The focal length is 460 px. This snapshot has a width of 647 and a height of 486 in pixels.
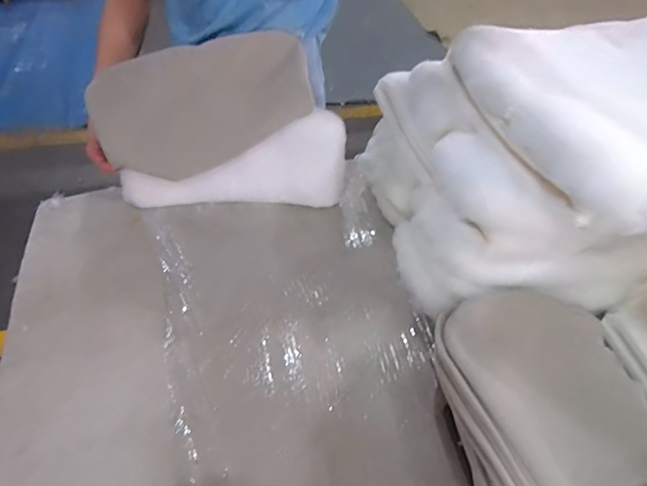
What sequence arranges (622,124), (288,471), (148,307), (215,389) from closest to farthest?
1. (622,124)
2. (288,471)
3. (215,389)
4. (148,307)

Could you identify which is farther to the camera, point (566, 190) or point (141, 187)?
point (141, 187)

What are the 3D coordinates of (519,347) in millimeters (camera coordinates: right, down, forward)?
(283, 155, 713)

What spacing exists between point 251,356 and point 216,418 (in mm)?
116

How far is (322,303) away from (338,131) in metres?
0.342

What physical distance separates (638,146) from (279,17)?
2.037 ft

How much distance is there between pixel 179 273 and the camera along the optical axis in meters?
0.876

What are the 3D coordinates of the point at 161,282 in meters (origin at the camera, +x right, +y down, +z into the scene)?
(-0.314, 0.077, 0.853)

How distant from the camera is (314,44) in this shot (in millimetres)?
972

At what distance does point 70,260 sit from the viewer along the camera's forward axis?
0.865 metres

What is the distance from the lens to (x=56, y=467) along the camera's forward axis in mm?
614

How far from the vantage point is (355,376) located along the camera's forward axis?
30.61 inches

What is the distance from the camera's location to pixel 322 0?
0.900 meters

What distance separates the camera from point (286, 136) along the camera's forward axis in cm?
92.2

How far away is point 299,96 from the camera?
2.928ft

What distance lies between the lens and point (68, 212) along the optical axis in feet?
3.147

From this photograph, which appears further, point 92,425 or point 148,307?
point 148,307

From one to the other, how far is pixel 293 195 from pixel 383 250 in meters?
0.226

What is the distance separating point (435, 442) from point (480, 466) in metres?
0.091

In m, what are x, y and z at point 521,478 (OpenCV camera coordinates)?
(0.237, 0.288, 0.584)

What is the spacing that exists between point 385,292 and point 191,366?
0.385 metres

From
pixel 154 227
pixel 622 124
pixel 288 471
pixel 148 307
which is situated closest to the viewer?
pixel 622 124

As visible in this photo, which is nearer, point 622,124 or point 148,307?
point 622,124
